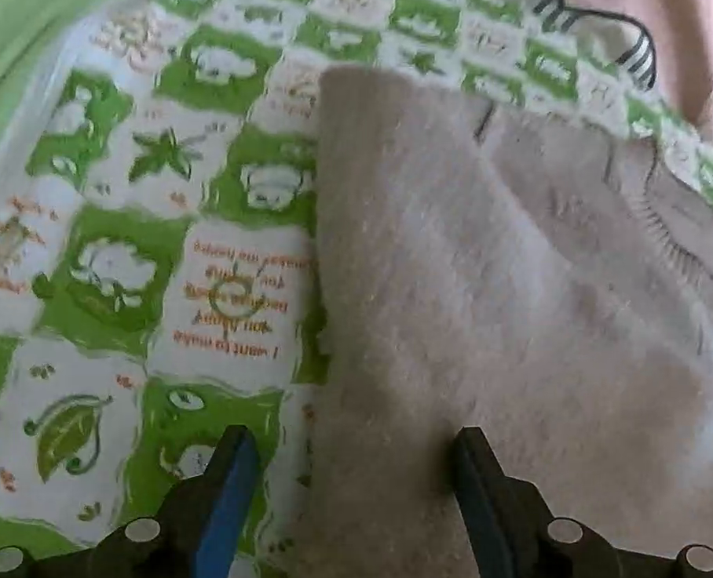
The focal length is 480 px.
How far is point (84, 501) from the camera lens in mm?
103

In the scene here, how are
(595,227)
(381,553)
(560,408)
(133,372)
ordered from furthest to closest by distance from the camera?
(595,227) > (560,408) > (133,372) > (381,553)

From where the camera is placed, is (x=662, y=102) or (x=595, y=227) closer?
(x=595, y=227)

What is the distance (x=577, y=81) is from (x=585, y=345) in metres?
0.193

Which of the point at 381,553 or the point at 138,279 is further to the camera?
the point at 138,279

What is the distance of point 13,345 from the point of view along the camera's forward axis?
0.115m

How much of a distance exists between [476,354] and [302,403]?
52 millimetres

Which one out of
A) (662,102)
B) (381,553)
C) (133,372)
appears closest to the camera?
(381,553)

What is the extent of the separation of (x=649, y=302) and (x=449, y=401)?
0.448 feet

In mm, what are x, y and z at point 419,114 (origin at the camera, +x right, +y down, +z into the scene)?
(22, -61, 161)

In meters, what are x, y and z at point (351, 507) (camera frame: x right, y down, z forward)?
(-0.001, 0.053, 0.109)

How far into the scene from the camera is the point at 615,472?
0.142 meters

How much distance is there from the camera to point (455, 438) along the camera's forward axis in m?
0.118

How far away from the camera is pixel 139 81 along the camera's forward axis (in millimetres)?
162

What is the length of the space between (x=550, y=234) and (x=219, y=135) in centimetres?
13.7

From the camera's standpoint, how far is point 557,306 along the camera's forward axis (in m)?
0.165

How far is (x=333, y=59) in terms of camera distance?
0.204 m

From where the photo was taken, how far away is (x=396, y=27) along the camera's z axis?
0.780ft

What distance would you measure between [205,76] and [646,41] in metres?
0.316

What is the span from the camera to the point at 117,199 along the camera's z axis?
0.468 feet

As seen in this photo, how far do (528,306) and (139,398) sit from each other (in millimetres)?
124

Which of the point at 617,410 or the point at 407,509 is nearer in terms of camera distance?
the point at 407,509

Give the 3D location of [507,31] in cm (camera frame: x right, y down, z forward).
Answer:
(9.4, -16.2, 26.4)
